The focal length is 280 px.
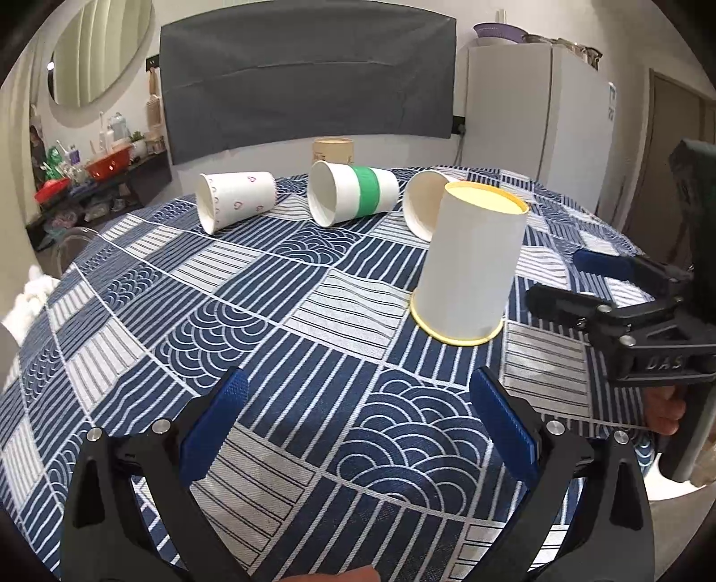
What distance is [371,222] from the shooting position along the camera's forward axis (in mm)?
312

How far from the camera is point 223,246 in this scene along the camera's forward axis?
271mm

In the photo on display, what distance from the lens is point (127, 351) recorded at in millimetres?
153

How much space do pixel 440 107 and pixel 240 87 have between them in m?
0.789

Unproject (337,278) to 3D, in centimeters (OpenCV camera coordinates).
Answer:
(-1.6, -1.1, 22.5)

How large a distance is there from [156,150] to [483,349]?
3.670 feet

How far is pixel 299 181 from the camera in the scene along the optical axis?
17.38 inches

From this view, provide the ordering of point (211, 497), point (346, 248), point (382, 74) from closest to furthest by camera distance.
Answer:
point (211, 497) < point (346, 248) < point (382, 74)

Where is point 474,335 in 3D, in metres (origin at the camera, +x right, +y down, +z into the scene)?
(0.077, 0.029, 0.168)

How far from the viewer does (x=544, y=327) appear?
7.16 inches

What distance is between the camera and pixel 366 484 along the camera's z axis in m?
0.105

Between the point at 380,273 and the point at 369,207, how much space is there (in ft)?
0.329

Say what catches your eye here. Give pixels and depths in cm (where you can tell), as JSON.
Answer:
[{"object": "cluttered shelf", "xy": [89, 170]}, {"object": "brown cup", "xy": [333, 151], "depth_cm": 30.1}, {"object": "fridge", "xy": [536, 112], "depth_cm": 61.8}, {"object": "blue patterned tablecloth", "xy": [286, 340], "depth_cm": 17.4}]

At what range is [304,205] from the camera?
1.122 ft

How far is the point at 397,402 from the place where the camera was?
0.140 meters

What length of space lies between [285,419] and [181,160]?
1.067 m

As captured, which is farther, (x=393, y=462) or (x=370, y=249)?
(x=370, y=249)

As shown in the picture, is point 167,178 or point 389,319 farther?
point 167,178
